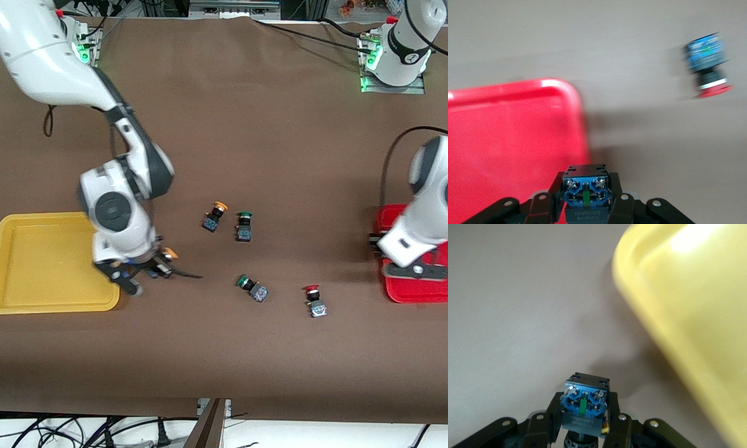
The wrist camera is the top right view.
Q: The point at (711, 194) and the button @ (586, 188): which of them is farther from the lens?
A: the point at (711, 194)
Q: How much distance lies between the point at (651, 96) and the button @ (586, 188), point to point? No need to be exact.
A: 17cm
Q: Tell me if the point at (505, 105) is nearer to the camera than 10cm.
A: no
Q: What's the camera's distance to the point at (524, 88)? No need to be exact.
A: 25cm
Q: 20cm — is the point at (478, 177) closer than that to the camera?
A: no
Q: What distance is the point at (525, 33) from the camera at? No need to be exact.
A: 26cm
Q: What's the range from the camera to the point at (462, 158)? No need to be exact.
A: 28cm
